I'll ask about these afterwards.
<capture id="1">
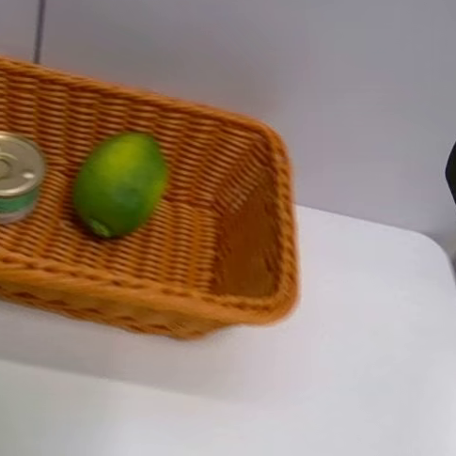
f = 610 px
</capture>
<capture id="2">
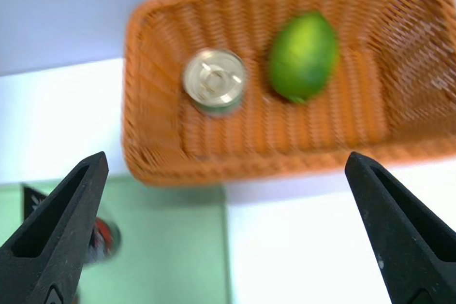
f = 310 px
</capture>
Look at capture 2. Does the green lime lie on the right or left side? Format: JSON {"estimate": "right"}
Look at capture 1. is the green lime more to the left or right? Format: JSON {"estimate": "left"}
